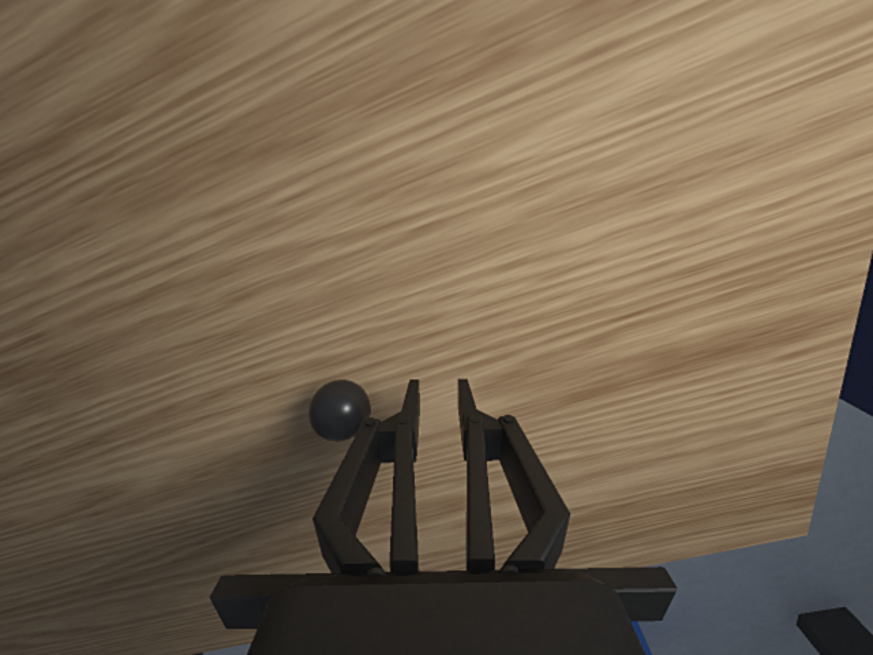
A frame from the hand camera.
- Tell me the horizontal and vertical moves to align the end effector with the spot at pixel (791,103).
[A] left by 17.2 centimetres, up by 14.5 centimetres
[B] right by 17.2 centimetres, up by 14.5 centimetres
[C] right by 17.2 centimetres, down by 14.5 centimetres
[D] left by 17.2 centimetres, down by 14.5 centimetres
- [B]
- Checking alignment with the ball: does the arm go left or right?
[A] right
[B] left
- [B]
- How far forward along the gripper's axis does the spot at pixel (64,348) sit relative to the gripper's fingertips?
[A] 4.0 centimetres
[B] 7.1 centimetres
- [A]
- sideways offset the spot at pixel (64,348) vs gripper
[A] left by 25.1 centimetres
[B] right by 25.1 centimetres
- [A]
